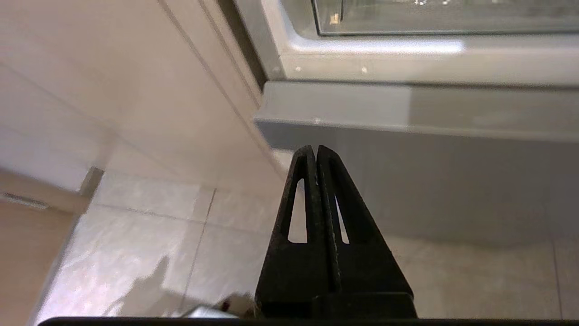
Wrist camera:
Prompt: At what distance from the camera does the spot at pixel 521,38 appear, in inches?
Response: That's 11.1 inches.

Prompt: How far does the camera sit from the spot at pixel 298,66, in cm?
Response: Around 35.7 centimetres.

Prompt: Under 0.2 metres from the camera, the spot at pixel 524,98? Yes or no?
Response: No

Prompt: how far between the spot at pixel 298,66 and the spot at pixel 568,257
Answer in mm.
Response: ~1038 millimetres

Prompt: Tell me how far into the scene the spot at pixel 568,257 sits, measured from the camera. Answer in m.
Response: Roughly 0.850 metres from the viewpoint.

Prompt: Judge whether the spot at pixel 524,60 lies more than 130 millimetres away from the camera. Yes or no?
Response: Yes

